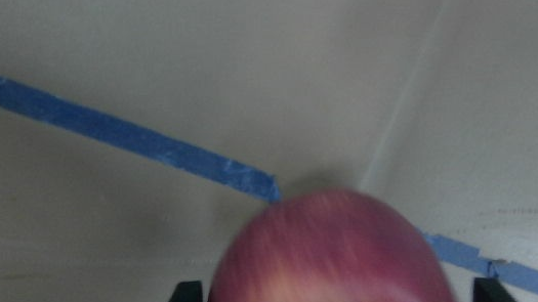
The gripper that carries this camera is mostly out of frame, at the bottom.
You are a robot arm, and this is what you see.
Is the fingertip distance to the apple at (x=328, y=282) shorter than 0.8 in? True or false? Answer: false
